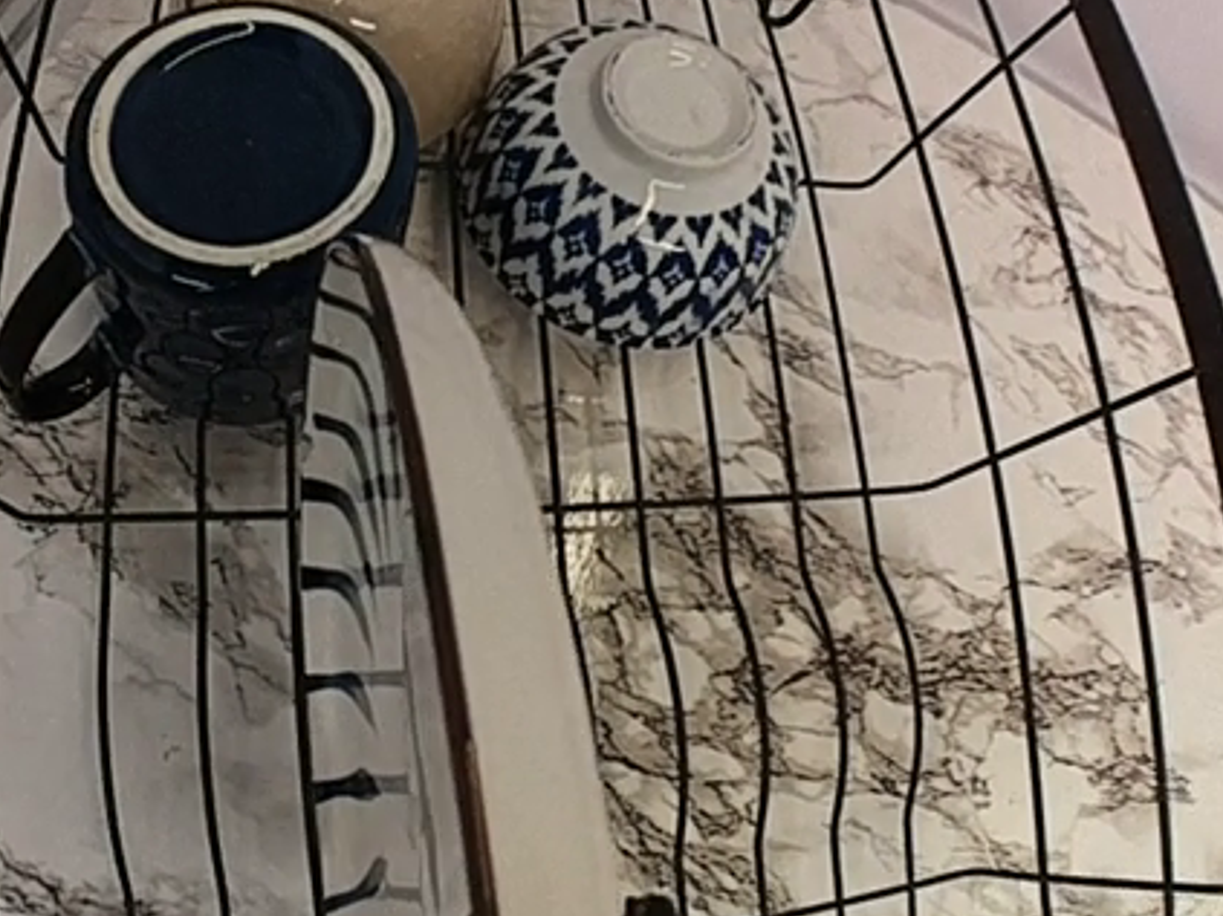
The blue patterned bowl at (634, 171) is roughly 10 cm across.
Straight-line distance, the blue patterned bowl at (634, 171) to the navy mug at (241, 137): 11 cm.
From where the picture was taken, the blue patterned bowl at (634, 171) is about 27 cm away.
